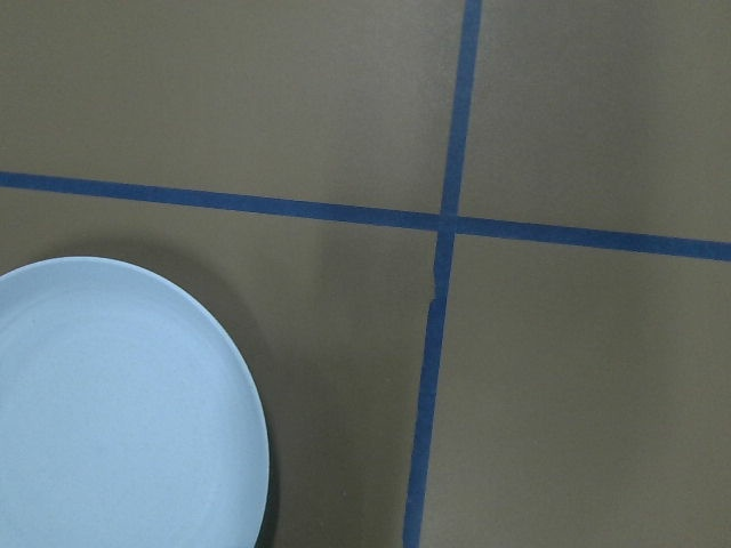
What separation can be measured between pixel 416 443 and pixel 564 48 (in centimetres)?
24.2

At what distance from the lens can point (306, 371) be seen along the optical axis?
31.1 centimetres

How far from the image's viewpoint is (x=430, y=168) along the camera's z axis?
1.012 ft

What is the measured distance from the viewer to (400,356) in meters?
0.30

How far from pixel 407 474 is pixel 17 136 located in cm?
32.8

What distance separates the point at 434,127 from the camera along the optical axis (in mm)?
310

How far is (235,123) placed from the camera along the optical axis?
326 millimetres

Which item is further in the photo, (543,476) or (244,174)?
(244,174)

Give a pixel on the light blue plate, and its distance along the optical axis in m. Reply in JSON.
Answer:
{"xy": [115, 411], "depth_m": 0.320}

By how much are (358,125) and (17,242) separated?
0.23 meters

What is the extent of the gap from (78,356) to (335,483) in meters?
0.17

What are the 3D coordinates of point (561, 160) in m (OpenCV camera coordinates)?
(0.110, -0.063, 0.299)

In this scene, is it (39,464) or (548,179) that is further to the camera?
(39,464)

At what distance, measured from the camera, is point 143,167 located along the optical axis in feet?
1.09

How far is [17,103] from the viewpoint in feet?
1.14

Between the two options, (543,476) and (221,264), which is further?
(221,264)

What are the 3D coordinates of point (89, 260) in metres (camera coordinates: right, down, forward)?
(-0.158, -0.007, 0.301)

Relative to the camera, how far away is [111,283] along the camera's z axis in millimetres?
310
